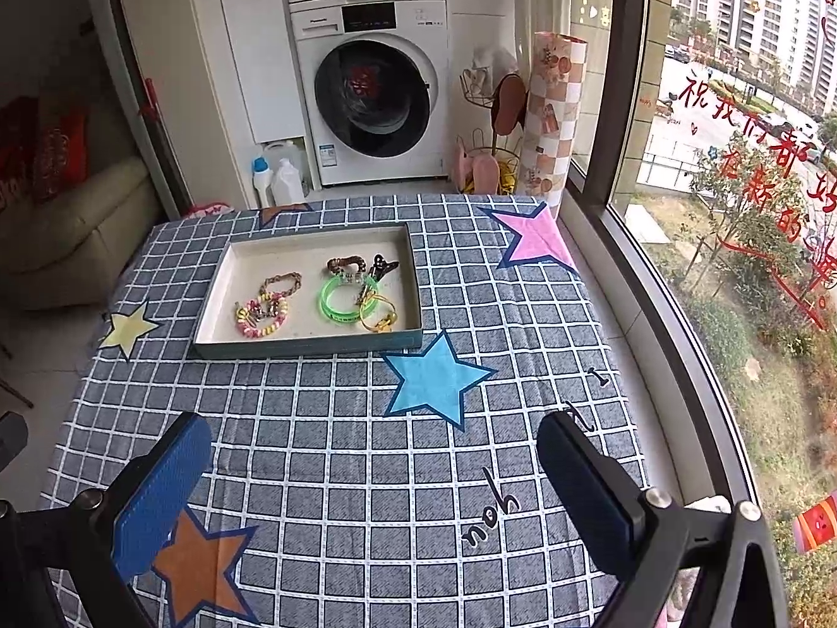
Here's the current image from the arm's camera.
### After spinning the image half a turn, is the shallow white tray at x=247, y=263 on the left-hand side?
no

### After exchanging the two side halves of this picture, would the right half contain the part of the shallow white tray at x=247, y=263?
yes

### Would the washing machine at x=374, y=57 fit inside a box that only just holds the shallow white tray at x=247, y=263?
no

